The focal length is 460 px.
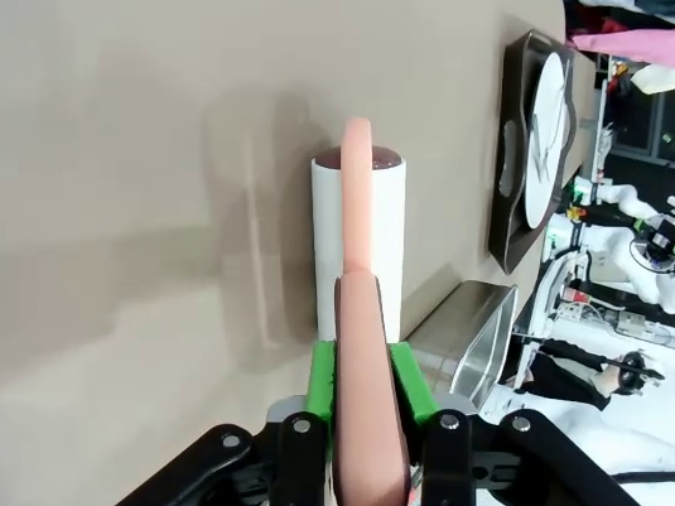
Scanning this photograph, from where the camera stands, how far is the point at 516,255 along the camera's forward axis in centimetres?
56.3

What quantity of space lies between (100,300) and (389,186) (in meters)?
0.124

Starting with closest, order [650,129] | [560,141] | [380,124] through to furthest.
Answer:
[380,124], [560,141], [650,129]

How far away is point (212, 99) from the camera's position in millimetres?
163

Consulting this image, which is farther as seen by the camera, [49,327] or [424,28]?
[424,28]

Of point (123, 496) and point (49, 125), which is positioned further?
point (123, 496)

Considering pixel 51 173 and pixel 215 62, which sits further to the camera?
pixel 215 62

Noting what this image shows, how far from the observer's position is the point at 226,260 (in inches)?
7.48

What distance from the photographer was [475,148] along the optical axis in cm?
41.5

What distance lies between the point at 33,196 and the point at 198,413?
122 mm

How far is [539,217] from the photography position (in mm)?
658

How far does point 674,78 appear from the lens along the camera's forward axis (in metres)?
2.040

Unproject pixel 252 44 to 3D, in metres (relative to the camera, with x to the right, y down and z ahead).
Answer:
(-0.035, -0.085, 0.172)

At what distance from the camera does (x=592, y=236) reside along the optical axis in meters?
1.710

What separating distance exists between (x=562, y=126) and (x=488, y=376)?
17.80 inches

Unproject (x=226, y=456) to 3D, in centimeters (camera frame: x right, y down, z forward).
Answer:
(-2.6, 4.6, 9.6)

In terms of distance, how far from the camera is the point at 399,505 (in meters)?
0.098

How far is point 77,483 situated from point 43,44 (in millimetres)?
155

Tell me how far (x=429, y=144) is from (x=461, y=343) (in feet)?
0.510

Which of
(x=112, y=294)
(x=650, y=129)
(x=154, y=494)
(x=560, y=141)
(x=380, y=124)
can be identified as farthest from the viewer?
(x=650, y=129)

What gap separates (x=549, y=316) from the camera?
2.308m

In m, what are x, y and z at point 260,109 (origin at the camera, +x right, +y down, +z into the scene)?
(-0.033, -0.060, 0.185)

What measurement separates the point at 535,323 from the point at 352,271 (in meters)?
2.054
